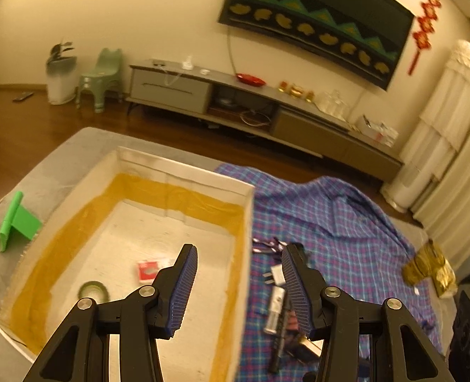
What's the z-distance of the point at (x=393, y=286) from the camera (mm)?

376 mm

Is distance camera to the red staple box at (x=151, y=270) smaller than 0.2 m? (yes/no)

No

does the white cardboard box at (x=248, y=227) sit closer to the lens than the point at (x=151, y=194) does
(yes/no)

Yes

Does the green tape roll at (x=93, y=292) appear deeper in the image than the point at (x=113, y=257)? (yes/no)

No

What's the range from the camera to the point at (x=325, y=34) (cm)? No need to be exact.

117 cm

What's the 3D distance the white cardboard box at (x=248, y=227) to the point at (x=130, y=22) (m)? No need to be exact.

2.02 m

